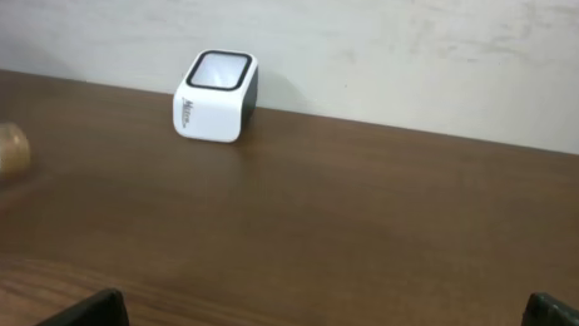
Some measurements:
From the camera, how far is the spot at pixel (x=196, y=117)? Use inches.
21.2 inches
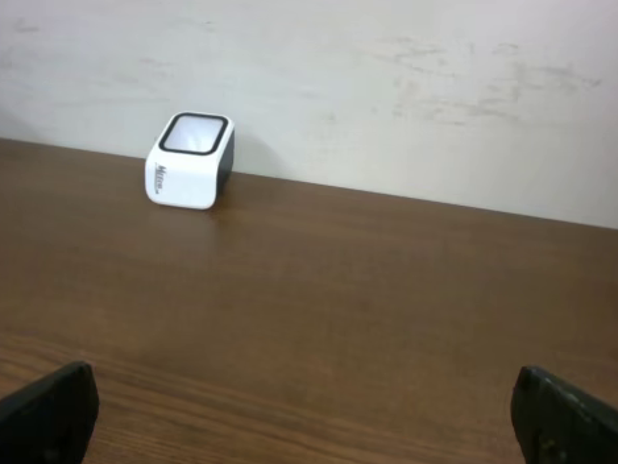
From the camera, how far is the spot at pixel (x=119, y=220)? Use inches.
19.7 inches
